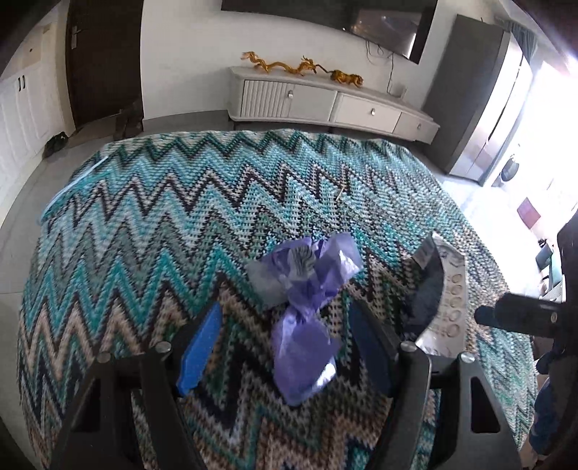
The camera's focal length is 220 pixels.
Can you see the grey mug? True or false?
False
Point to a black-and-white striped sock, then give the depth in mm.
Can't see any black-and-white striped sock
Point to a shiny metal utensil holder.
Not in the image
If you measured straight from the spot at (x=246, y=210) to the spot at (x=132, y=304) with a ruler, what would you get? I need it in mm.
Roughly 128 mm
